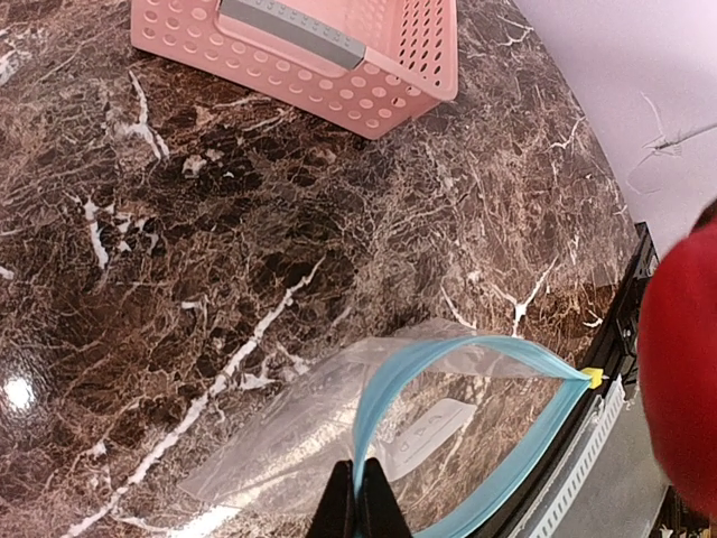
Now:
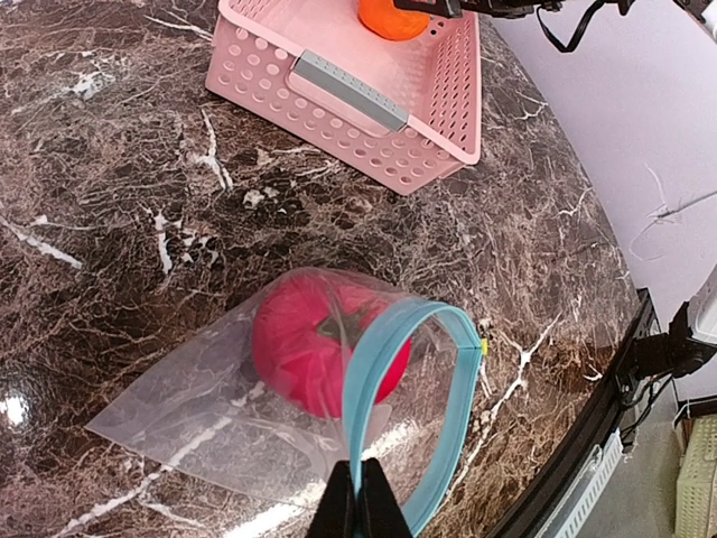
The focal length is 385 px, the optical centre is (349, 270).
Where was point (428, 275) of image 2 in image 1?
[406, 228]
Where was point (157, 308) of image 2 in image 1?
[97, 310]
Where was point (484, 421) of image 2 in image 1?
[478, 386]
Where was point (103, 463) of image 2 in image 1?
[70, 483]
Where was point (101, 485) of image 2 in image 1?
[72, 506]
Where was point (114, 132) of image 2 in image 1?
[34, 116]
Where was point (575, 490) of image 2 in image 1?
[576, 446]
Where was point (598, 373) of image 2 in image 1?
[599, 318]
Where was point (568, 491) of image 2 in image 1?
[570, 447]
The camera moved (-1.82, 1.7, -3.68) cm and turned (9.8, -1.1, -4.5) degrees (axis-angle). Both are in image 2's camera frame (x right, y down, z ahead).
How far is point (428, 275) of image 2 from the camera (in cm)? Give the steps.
Match in image 1: (406, 228)
Lens distortion: small
Corrected for the turn = (406, 228) rotated by (-9.8, 1.1, 4.5) degrees = (414, 299)
Disparity in y = 299 - 275 = 24 px
Pixels from centre = 299 - 270 = 29 px
Depth = (focal length × move down - pixels from centre × move ahead) / disparity = (385 × 1.7 - 29 × (-3.68)) / 24 = (654.5 - (-106.72)) / 24 = 761.22 / 24 = 31.7 cm
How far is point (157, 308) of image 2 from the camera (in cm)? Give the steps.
Match in image 1: (97, 310)
Lens distortion: too large to triangulate
Depth by eye ≈ 20.4 cm
